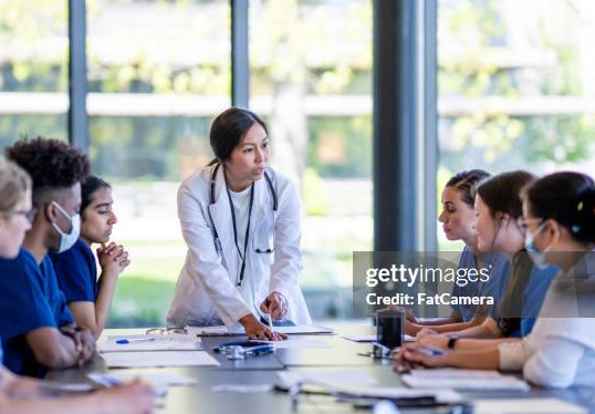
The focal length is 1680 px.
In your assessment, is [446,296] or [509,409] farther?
[446,296]

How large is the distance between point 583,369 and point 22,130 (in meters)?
6.25

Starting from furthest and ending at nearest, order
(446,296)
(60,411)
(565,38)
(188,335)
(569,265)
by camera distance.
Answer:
(565,38)
(446,296)
(188,335)
(569,265)
(60,411)

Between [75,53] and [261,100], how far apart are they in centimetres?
127

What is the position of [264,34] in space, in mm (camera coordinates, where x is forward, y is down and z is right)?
(10394, -1061, -201)

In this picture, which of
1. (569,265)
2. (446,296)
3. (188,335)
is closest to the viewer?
(569,265)

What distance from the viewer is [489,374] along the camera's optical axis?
15.1ft

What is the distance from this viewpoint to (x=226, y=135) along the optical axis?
22.3 ft

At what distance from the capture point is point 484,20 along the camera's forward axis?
10.3 metres

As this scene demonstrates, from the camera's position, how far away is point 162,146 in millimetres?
10477

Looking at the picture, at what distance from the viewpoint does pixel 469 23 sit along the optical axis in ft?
34.0

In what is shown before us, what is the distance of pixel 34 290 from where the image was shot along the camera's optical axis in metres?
4.75

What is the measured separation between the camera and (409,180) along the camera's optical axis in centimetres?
1009

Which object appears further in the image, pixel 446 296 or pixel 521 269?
pixel 446 296

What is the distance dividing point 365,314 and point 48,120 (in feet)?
7.76

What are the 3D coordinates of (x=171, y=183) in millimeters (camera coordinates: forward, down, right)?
(10490, -148, -782)

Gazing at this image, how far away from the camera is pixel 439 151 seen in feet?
34.5

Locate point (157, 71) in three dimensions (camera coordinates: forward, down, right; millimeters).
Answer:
(10343, -832, -859)

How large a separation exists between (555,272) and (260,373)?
89 cm

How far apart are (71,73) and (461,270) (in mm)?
4162

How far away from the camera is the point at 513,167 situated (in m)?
10.3

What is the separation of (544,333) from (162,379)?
1.04 m

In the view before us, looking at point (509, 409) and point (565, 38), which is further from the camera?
point (565, 38)
